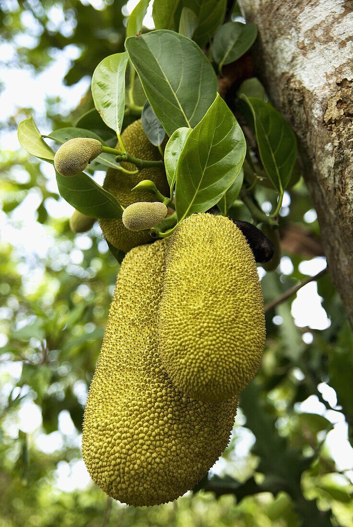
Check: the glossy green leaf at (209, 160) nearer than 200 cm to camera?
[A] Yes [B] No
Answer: A
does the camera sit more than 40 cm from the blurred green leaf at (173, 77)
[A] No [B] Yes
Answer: B
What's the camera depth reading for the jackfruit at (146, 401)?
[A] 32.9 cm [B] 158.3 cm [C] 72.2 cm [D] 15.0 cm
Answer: C
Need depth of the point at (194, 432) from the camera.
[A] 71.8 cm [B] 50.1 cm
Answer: A
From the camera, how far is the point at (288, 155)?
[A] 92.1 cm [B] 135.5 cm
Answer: A
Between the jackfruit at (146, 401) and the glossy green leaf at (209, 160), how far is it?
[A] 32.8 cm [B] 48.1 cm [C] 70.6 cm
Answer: A
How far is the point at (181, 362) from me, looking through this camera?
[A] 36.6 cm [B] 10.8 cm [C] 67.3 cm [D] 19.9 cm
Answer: C
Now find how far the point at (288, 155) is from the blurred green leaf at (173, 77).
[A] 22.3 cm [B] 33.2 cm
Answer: A
